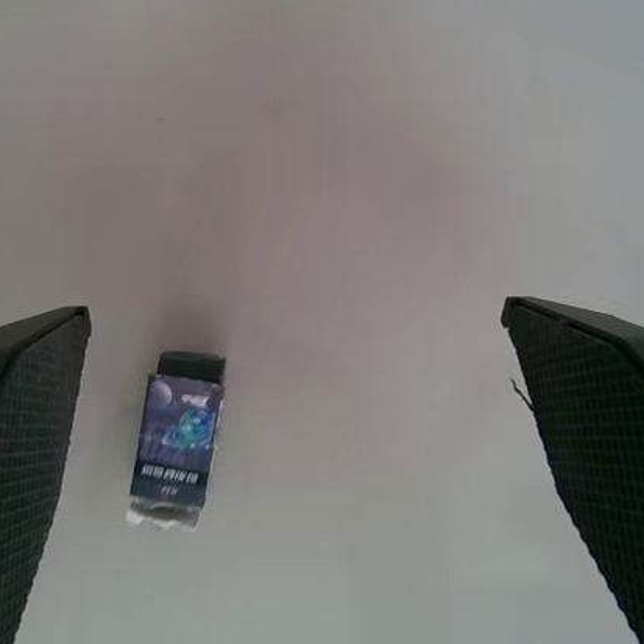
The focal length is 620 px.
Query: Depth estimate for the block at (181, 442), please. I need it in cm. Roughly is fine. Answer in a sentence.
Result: The block at (181, 442) is at a depth of 14 centimeters.
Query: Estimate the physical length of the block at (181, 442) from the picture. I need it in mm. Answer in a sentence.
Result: The object referred to as the block at (181, 442) is roughly 41 millimeters long.
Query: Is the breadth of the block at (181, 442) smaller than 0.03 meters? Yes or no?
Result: yes
